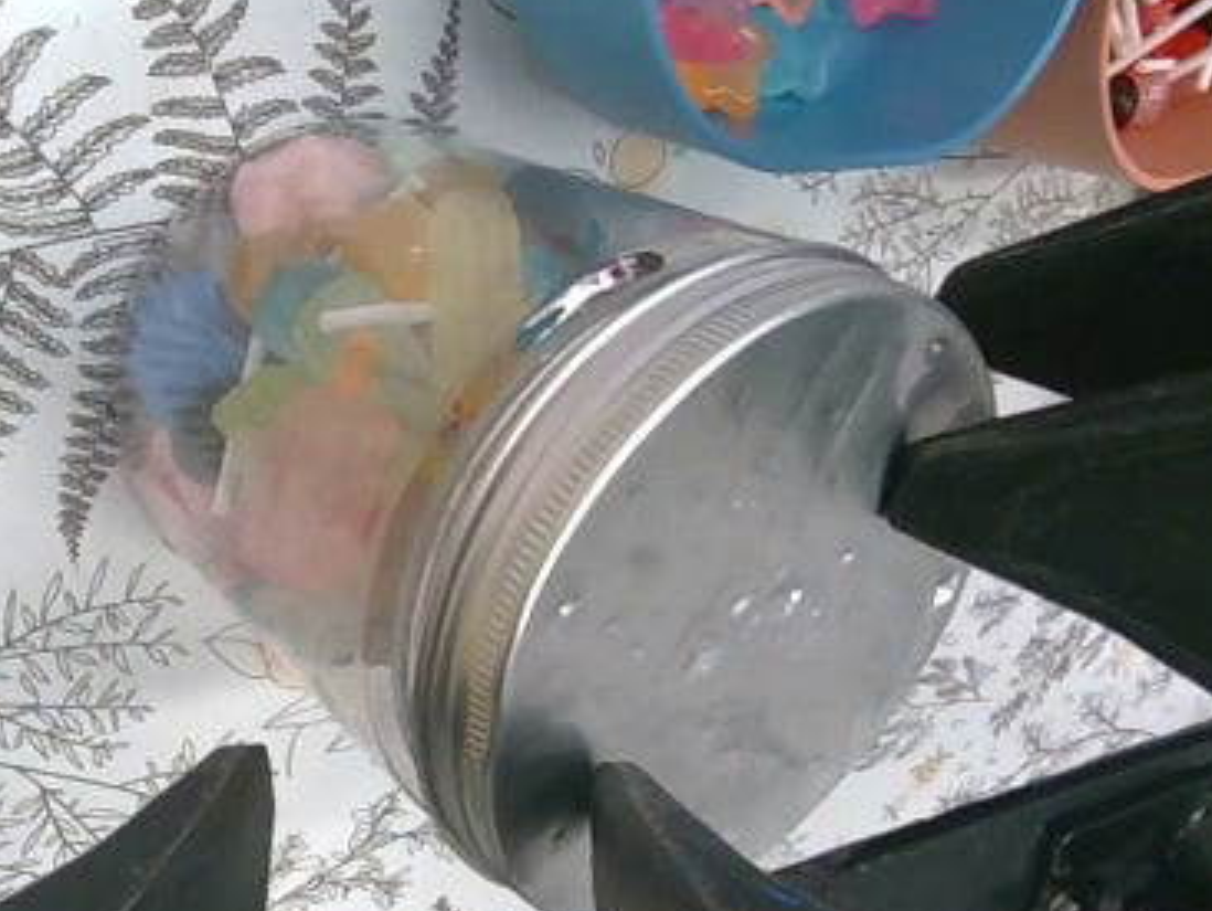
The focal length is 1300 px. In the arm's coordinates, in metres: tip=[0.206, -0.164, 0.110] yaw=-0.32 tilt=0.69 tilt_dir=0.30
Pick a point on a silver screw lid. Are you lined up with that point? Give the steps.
Silver screw lid: pixel (657, 581)
Spot straight below the gripper: (425, 785)
Gap right in the picture ≈ 0.021 m
Gap up in the picture ≈ 0.026 m
Picture right, in the arm's axes = (cos(yaw), sin(yaw)) = (cos(-0.32), sin(-0.32)) = (0.949, -0.315)
Picture up, in the arm's axes = (-sin(yaw), cos(yaw)) = (0.315, 0.949)
Move = gap right × picture right + gap up × picture up = 0.021 × (0.949, -0.315) + 0.026 × (0.315, 0.949) = (0.028, 0.018) m
New position = tip + move = (0.206, -0.164) + (0.028, 0.018) = (0.234, -0.146) m
Distance to move = √(0.028² + 0.018²) = 0.033 m
Lined up (within 0.02 m)? 0.033 ≥ 0.02, so no
